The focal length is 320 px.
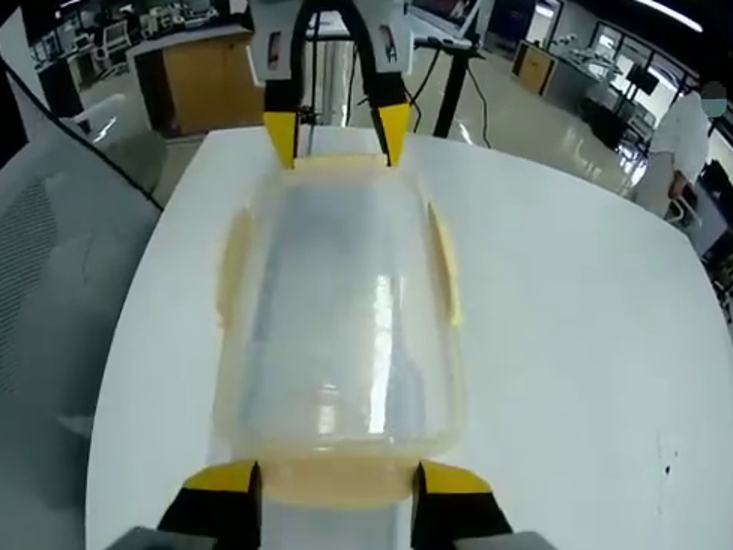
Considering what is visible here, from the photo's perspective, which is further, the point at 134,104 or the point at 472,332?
the point at 134,104

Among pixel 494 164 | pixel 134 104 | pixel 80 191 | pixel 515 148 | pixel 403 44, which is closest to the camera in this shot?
pixel 403 44

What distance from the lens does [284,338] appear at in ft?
0.623

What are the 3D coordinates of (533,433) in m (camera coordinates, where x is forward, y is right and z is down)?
(0.210, 0.142, 0.123)

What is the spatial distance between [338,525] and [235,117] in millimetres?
2036

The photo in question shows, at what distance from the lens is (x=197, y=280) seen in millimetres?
248

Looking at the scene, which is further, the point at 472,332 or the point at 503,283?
the point at 503,283

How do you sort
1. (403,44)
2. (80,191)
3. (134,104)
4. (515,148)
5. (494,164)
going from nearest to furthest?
1. (403,44)
2. (80,191)
3. (494,164)
4. (134,104)
5. (515,148)

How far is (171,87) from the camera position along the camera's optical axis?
1389mm

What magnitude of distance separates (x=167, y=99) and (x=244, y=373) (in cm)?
205.6

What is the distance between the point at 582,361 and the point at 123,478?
1.361 ft

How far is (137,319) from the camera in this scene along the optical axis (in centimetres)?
21.7

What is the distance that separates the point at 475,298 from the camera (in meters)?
0.279

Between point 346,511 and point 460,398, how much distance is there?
11.6cm

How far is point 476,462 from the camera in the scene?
192 mm

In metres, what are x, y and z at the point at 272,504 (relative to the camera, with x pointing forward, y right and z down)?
(0.157, -0.057, 0.146)

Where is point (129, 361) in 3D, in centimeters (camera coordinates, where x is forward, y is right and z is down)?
(19.4, -18.8, 6.5)

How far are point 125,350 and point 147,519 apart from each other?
137 mm

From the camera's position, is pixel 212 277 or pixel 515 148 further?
pixel 515 148

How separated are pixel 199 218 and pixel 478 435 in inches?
12.80

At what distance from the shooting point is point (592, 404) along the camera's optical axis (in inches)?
9.10

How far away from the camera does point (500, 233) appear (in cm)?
34.0

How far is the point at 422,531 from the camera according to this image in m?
0.068
